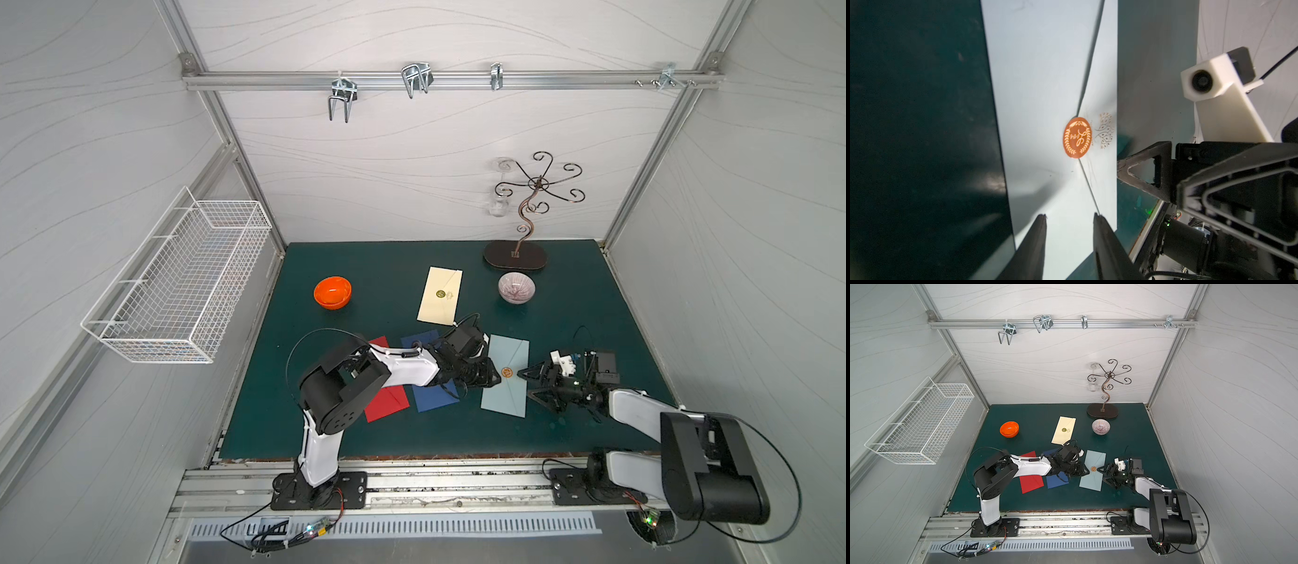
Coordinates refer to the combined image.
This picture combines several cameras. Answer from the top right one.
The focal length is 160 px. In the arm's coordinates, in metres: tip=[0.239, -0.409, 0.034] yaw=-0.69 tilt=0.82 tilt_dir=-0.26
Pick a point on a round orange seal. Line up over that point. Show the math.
Round orange seal: at (1077, 137)
Going straight down, the gripper lands at: (1050, 207)
Gap right in the image ~ 0.026 m
Gap up in the image ~ 0.044 m
Image right, in the arm's axes = (cos(yaw), sin(yaw)) = (cos(-0.69), sin(-0.69)) = (0.771, -0.637)
Image up, in the arm's axes = (-sin(yaw), cos(yaw)) = (0.637, 0.771)
Move = gap right * image right + gap up * image up = 0.026 * (0.771, -0.637) + 0.044 * (0.637, 0.771) = (0.048, 0.017) m
Goal = tip + move = (0.239, -0.409) + (0.048, 0.017) = (0.287, -0.392) m
Length of the move = sqrt(0.048**2 + 0.017**2) = 0.051 m
Lined up to begin with (within 0.02 m)? 0.051 >= 0.02, so no
